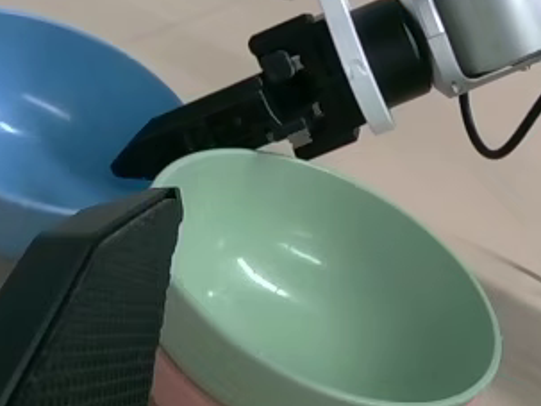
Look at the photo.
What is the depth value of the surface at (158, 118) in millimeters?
323
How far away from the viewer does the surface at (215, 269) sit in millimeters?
290
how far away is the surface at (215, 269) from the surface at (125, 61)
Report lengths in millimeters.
126
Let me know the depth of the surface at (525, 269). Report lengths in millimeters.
408
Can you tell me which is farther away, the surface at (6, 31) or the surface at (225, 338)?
surface at (6, 31)
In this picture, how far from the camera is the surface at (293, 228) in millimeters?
312
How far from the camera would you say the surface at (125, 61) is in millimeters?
354
